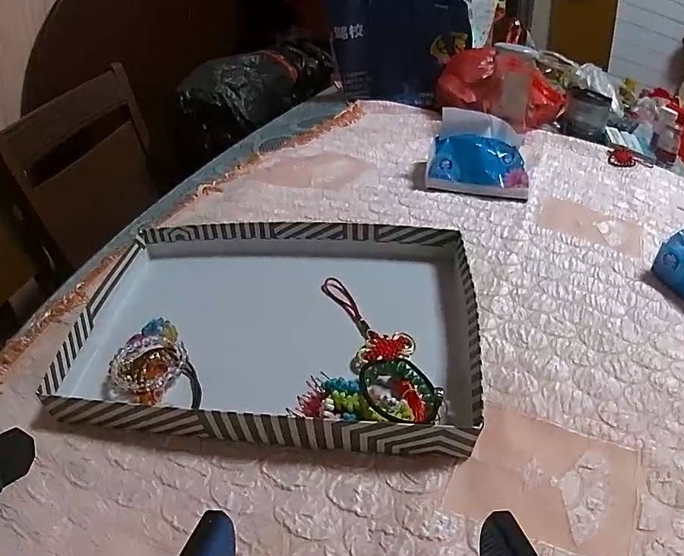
I'd like the distance from the camera to the shallow striped box at x=270, y=427. I need it in cm.
around 29.0 centimetres
I'd like the distance from the camera to the spot at x=662, y=74. I need it in cm.
around 215.3 centimetres
I'd like the distance from the camera to the spot at x=591, y=92. I need it in cm.
around 79.0 centimetres
I'd like the distance from the camera to the spot at x=74, y=171. I need it in cm.
around 81.1 centimetres
I'd like the distance from the camera to the spot at x=506, y=50. I need it in cm.
around 68.7 centimetres
I'd like the distance from the camera to the spot at x=309, y=46. I need it in cm.
around 125.8 centimetres
